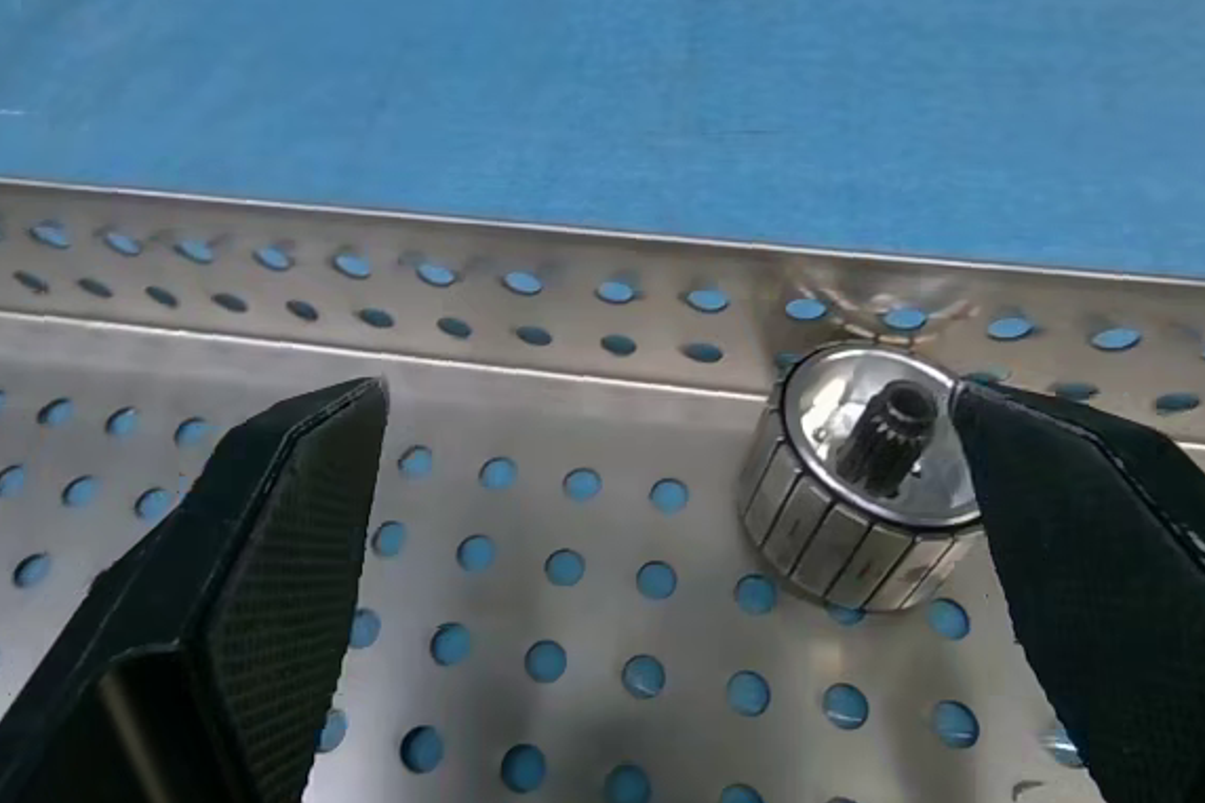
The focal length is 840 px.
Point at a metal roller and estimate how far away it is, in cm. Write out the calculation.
Pixel: (858, 504)
Edge pixels: (828, 349), (878, 610)
Apparent size = √((878 − 828)² + (610 − 349)²) = 266 px
Physical size ≈ 3.7 cm
Depth = focal length × physical size / apparent size = 840 × 3.7 / 266 = 11.7 cm
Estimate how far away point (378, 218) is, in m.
0.126
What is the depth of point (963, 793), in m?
0.105
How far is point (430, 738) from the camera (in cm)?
11.4
